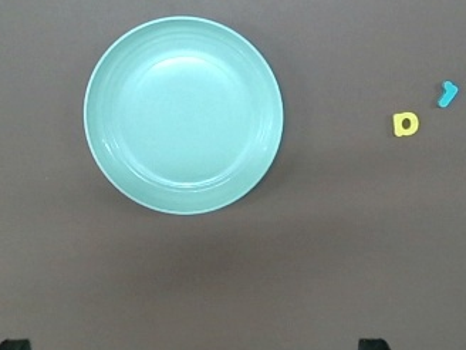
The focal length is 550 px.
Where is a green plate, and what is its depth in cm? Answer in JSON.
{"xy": [185, 111], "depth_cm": 56.4}
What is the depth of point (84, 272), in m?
0.60
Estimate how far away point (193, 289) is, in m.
0.60
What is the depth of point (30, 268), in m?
0.60
